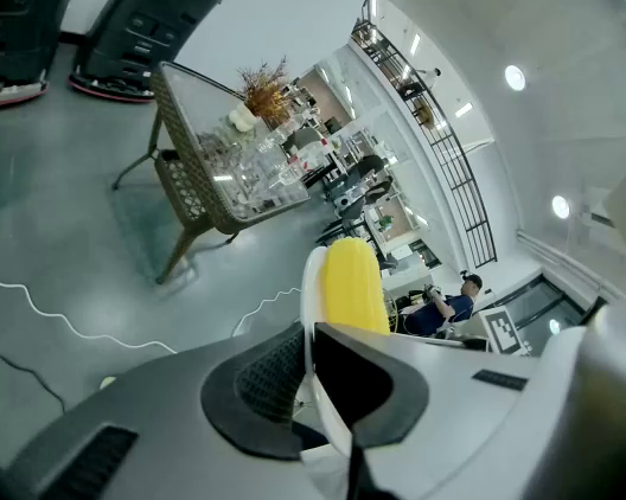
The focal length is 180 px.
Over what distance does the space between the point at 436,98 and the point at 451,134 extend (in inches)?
41.71

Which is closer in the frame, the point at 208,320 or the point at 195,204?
the point at 195,204

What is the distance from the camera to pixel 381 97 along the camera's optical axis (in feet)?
11.561

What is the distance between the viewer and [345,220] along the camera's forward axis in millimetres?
2377

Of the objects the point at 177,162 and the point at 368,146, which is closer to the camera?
the point at 177,162

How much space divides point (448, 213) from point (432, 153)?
1.657 meters

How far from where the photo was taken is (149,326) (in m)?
0.566

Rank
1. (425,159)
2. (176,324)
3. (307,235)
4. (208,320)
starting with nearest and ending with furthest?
(176,324) → (208,320) → (307,235) → (425,159)

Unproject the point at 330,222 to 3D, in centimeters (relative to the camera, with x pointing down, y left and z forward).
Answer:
(-51.6, -32.1, 328.1)

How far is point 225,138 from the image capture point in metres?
0.473

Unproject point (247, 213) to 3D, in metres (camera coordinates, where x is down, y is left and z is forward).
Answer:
(-0.089, 0.164, 0.423)

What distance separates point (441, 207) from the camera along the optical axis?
4.135 metres

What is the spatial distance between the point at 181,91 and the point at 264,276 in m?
1.194

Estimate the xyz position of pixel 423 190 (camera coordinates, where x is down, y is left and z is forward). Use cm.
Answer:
(-157.4, -300.7, 426.1)

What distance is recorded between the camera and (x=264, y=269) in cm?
135.3

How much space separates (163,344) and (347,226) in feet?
7.160

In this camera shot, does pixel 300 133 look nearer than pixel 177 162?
No

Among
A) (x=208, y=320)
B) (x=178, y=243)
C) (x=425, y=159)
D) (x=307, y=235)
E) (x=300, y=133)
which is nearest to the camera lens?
(x=178, y=243)

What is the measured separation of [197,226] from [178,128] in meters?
0.310

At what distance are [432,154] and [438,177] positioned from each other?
59.7 cm

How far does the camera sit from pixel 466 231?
414.5 cm

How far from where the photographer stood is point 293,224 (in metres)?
2.036

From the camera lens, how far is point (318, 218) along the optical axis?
281.8 centimetres
